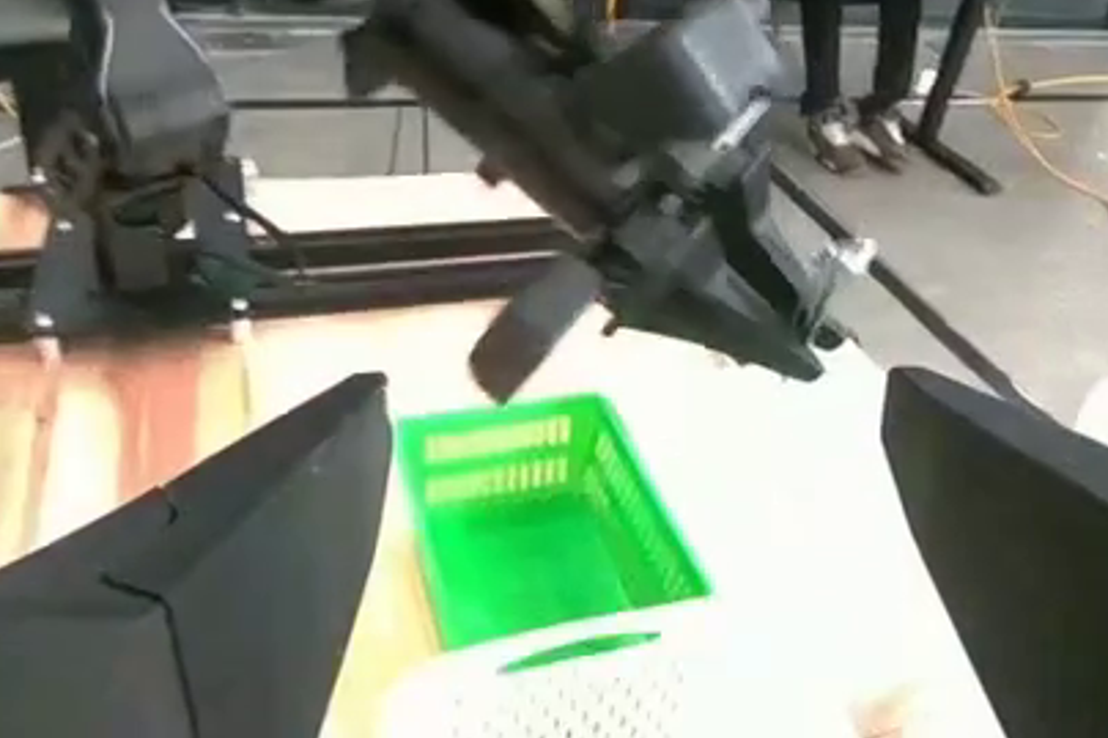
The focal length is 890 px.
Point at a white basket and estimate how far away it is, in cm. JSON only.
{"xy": [676, 679], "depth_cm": 33.4}
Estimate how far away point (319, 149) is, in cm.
255.3
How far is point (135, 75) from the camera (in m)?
0.465
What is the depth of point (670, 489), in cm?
48.4
